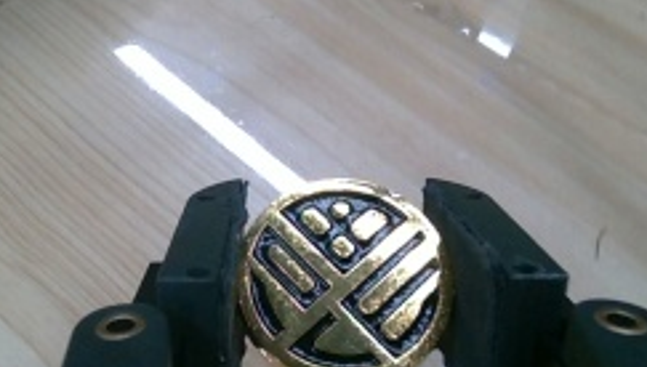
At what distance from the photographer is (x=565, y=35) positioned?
21.3 cm

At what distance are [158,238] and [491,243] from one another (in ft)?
0.358

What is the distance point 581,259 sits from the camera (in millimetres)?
170

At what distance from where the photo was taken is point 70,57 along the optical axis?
195mm

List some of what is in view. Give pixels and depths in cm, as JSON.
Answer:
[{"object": "round black-and-gold token", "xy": [342, 280], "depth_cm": 8.6}]

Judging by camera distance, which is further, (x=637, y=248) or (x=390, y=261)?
(x=637, y=248)

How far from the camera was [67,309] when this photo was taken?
5.97 inches

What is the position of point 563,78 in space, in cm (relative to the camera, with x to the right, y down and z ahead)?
(8.1, -3.6, 20.2)

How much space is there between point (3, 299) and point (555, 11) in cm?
20.7

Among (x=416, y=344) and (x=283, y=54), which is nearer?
(x=416, y=344)

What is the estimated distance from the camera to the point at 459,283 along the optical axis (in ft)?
0.283

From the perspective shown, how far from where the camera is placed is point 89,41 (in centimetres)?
19.9

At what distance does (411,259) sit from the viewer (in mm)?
88

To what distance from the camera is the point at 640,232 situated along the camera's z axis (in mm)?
175

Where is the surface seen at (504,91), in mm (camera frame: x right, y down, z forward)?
(60, -31, 198)

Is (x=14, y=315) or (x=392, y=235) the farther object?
(x=14, y=315)

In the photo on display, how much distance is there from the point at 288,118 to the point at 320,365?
0.384ft

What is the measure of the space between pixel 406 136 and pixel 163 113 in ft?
0.258
